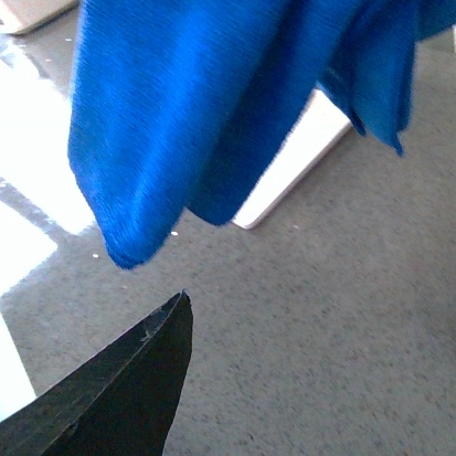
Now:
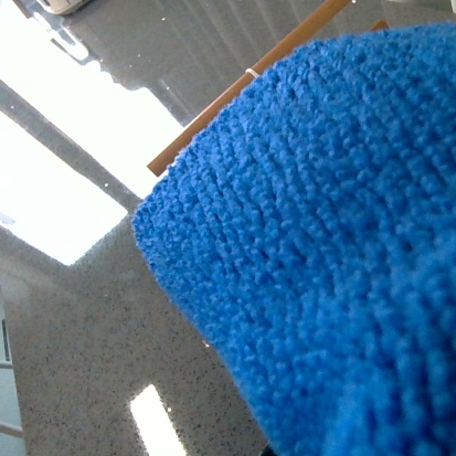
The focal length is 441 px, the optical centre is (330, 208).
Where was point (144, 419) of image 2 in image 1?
hidden
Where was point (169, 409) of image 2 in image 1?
hidden
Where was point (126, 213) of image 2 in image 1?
hidden
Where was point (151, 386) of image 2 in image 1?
hidden
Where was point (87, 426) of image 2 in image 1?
hidden
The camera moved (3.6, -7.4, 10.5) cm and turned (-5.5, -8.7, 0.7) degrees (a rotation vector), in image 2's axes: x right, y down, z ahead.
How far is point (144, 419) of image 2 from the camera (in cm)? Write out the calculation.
In image 1: hidden, so can't triangulate
Depth ≈ 37.5 cm
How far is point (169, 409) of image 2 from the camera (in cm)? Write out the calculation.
In image 1: hidden, so can't triangulate
Depth ≈ 37.1 cm
